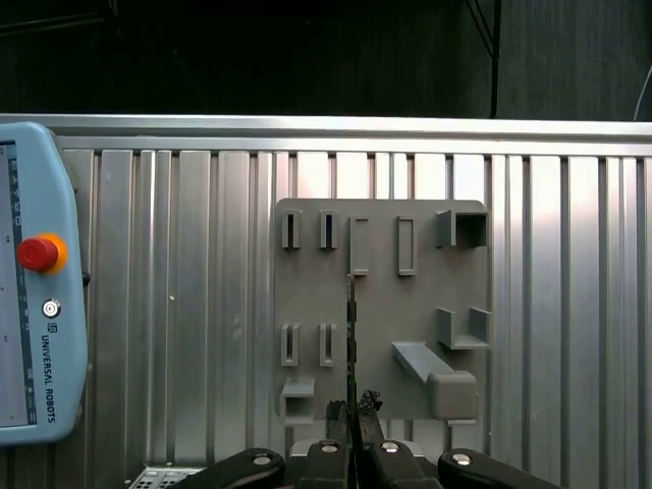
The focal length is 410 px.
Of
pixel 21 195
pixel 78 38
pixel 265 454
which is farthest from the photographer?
pixel 78 38

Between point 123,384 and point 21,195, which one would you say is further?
point 123,384

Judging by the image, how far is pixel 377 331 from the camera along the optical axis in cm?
39.7

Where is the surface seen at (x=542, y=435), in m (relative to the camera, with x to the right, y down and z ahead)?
(0.219, 0.187, 0.402)

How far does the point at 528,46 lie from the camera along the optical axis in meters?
1.252

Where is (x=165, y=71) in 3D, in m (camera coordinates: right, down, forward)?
(-0.477, -0.535, 1.202)

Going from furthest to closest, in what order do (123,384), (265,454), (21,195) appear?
(123,384) → (21,195) → (265,454)

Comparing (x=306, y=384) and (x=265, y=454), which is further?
(x=306, y=384)

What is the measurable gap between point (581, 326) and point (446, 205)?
184 mm

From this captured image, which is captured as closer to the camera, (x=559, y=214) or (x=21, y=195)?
(x=21, y=195)

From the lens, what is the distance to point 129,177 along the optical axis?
402 millimetres

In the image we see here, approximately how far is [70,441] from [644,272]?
0.602 m

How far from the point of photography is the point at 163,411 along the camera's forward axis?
1.307 feet

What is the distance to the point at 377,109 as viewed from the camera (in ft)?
3.987

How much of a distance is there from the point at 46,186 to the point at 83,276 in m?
0.087

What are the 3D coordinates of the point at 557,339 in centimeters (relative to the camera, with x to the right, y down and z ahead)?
(23.5, 9.1, 40.4)

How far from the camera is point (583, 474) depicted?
0.401 m

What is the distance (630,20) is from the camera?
1267 mm

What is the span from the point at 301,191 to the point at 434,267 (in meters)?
0.152

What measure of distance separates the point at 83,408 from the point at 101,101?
3.566ft

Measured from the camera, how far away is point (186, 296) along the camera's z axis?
40.1 centimetres

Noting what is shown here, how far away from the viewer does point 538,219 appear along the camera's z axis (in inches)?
16.06

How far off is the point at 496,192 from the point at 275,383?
11.55 inches
